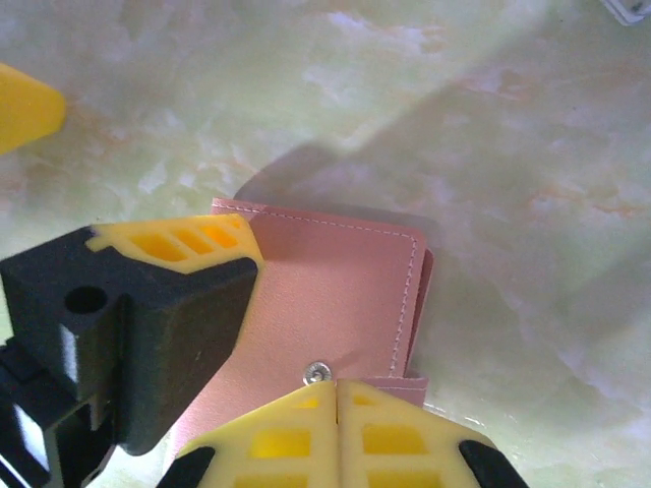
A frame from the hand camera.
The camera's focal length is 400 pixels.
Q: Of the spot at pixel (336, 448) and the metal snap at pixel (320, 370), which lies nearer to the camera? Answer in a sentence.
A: The nearer to the camera, of the spot at pixel (336, 448) and the metal snap at pixel (320, 370), is the spot at pixel (336, 448).
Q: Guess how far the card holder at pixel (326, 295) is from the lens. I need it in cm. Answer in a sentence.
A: From the lens, the card holder at pixel (326, 295) is about 13.3 cm away.
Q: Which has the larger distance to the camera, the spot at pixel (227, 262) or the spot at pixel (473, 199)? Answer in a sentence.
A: Of the spot at pixel (227, 262) and the spot at pixel (473, 199), the one sitting further away is the spot at pixel (473, 199).
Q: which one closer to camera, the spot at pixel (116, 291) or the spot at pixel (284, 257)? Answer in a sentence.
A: Comparing the spot at pixel (116, 291) and the spot at pixel (284, 257), the smaller distance from the camera belongs to the spot at pixel (116, 291).
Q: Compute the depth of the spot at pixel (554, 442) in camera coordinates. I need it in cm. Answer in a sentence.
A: Judging by eye, the spot at pixel (554, 442) is 13.0 cm from the camera.
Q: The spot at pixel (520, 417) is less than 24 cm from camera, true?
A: Yes
